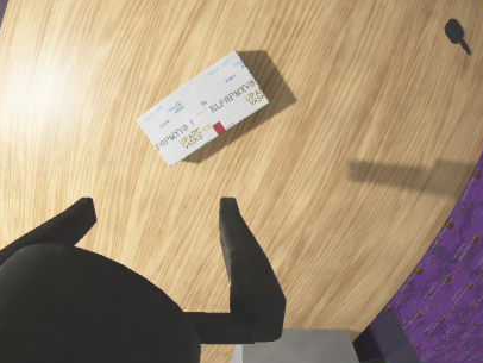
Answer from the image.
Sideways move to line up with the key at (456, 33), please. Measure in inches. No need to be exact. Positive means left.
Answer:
-12
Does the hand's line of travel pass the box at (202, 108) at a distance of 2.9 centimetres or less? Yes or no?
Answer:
No.
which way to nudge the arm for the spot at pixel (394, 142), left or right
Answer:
right
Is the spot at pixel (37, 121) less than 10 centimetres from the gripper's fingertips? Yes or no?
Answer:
No.
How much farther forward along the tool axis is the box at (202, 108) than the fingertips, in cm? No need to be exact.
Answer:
12
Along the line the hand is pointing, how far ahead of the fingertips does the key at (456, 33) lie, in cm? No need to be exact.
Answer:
13
